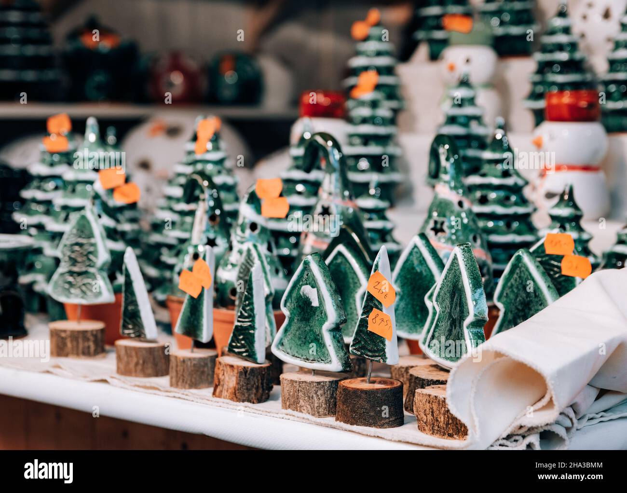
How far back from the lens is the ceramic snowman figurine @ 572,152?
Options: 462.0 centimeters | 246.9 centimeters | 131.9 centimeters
131.9 centimeters
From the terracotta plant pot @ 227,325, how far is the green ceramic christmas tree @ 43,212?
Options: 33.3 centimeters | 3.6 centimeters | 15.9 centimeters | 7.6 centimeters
33.3 centimeters
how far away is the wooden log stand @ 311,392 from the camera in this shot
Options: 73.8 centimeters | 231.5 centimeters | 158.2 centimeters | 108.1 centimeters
108.1 centimeters
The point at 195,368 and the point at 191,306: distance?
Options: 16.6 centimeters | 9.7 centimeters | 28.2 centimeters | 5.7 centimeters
5.7 centimeters
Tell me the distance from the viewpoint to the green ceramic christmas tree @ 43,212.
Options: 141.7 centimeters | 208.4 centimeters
141.7 centimeters
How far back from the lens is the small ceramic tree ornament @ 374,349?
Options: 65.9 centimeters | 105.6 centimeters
105.6 centimeters
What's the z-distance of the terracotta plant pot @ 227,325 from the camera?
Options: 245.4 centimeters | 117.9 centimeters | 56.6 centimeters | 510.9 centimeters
117.9 centimeters
